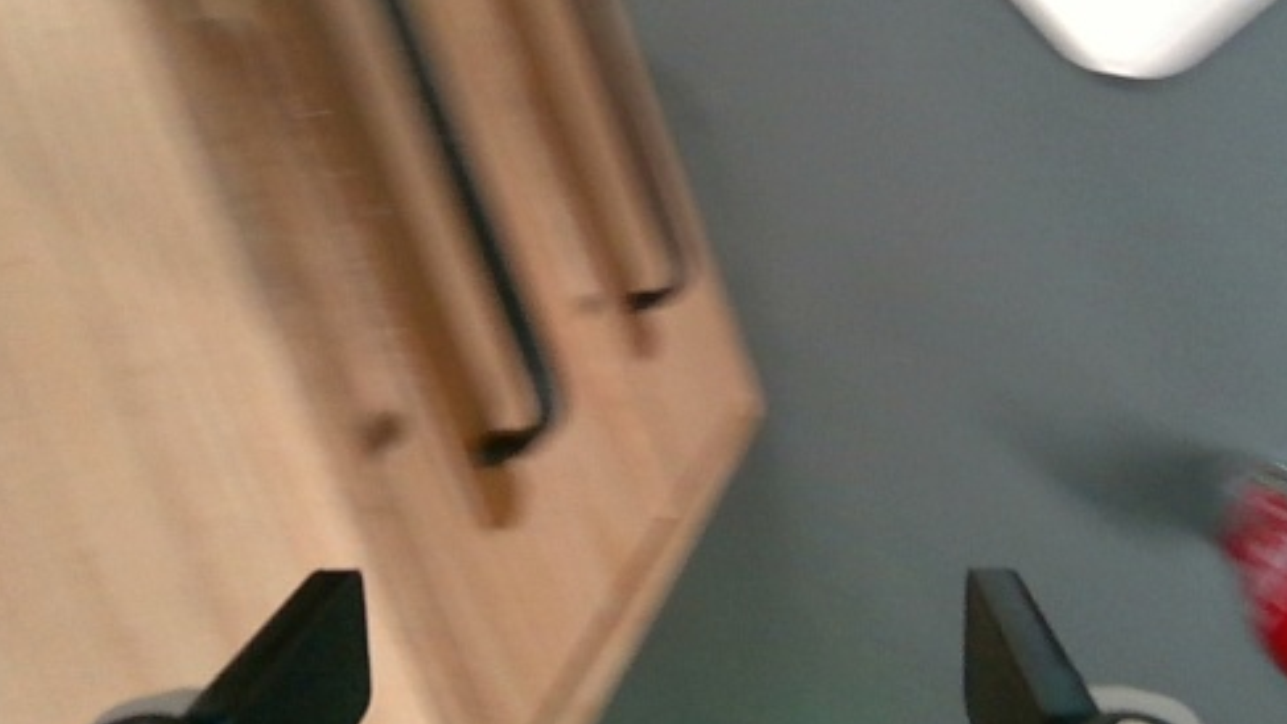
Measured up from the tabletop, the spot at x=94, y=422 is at fourteen inches.
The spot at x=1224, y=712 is zero inches above the tabletop.
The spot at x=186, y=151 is fourteen inches above the tabletop.
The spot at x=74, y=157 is fourteen inches above the tabletop.
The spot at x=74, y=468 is fourteen inches above the tabletop.
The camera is twenty-one inches above the tabletop.
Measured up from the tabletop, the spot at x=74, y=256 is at fourteen inches.
